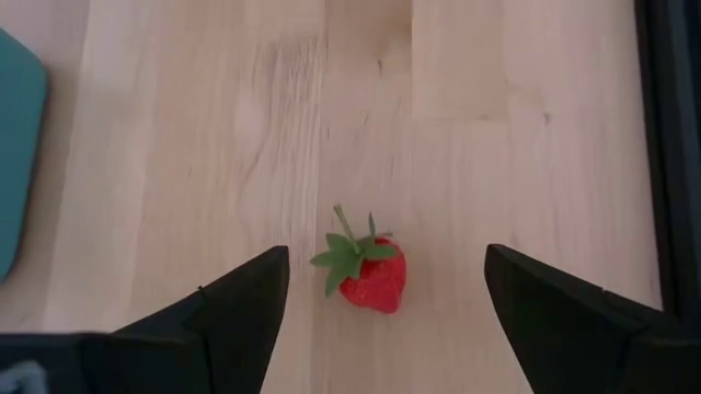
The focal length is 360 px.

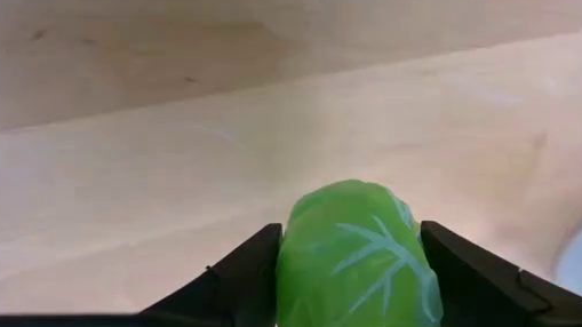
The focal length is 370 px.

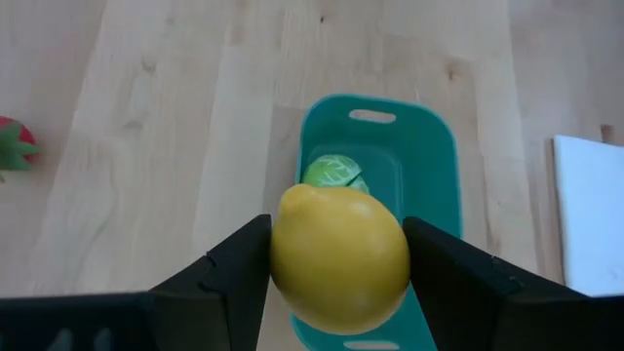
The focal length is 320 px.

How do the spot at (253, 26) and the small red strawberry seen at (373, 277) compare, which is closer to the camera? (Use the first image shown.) The nearer one is the small red strawberry seen at (373, 277).
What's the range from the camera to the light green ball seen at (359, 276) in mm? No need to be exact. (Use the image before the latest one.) About 75 mm.
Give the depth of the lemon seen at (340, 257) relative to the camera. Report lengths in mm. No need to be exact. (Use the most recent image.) The lemon seen at (340, 257) sits about 83 mm away.
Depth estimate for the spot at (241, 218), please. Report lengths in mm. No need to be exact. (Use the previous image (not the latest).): About 138 mm.
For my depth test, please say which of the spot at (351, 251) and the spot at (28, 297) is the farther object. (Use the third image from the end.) The spot at (28, 297) is further.
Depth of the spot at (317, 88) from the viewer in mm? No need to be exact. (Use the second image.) 120 mm, roughly.
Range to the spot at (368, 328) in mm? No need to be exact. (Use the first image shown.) Somewhere near 167 mm.
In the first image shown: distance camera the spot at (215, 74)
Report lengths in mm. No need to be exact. 193 mm.
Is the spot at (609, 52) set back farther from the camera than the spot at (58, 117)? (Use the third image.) yes
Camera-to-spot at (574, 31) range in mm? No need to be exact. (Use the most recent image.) It's about 348 mm away.
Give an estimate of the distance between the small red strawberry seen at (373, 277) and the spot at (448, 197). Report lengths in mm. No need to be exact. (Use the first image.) About 61 mm.
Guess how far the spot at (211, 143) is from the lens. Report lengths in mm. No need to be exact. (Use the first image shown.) 187 mm from the camera.
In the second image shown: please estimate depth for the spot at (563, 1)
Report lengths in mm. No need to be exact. The spot at (563, 1) sits about 133 mm away.
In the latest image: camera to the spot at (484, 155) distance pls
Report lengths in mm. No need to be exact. I'd say 284 mm.
